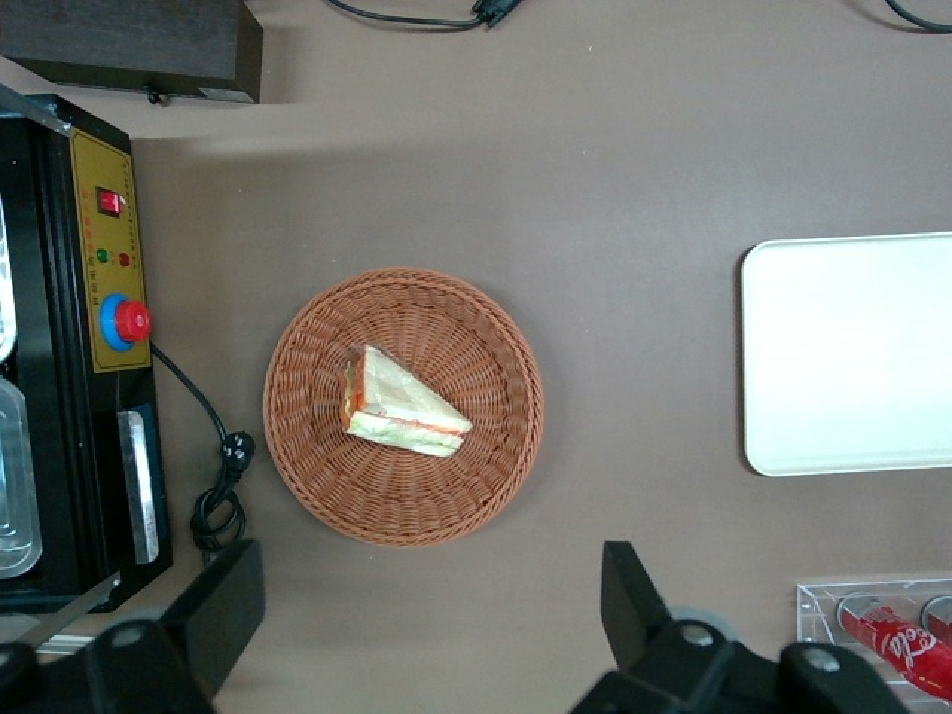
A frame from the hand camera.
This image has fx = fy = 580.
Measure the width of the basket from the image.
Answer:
Roughly 29.1 cm
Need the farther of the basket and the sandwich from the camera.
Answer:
The basket
